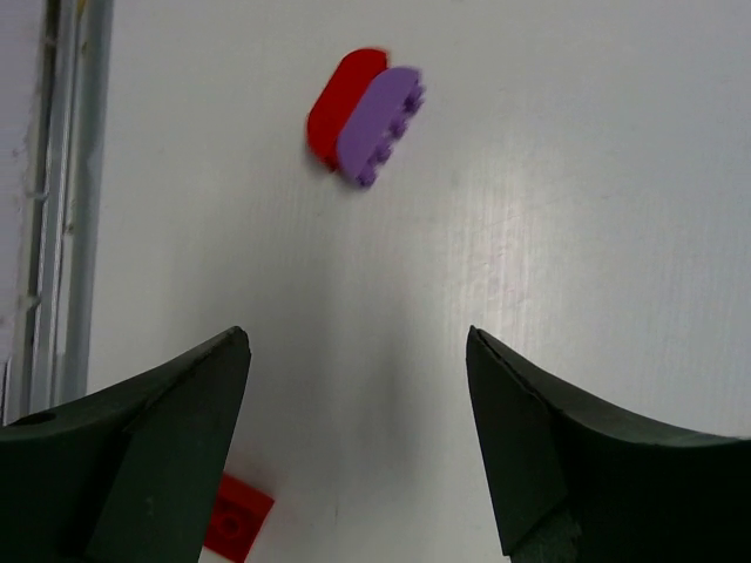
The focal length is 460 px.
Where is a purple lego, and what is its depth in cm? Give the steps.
Location: (392, 99)
Endpoints: (345, 176), (411, 68)
Size in pixels = √((411 - 345)² + (176 - 68)²) = 127 px
Actual size ≈ 6.4 cm
Depth = focal length × actual size / size in pixels = 460 × 6.4 / 127 = 23.2 cm
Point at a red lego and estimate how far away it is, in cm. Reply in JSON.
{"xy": [241, 507], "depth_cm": 24.9}
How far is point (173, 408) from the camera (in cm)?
9.6
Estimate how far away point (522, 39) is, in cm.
25.5
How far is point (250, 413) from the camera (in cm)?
26.8
